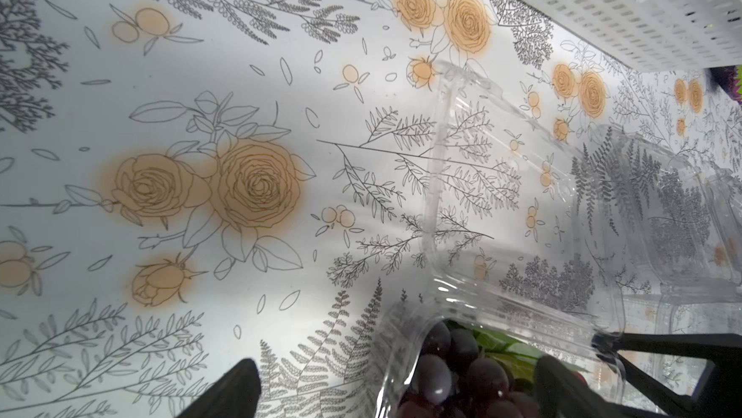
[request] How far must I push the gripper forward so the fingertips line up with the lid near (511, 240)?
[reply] 12.1 cm
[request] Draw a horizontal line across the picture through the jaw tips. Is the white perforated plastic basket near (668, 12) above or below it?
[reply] Above
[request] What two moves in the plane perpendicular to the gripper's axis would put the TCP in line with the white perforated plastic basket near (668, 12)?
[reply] 17.8 cm right / 11.1 cm up
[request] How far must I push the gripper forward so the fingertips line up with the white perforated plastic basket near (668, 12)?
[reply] 15.4 cm
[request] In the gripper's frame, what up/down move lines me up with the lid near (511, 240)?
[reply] 3.0 cm down
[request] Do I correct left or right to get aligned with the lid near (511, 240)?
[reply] Right
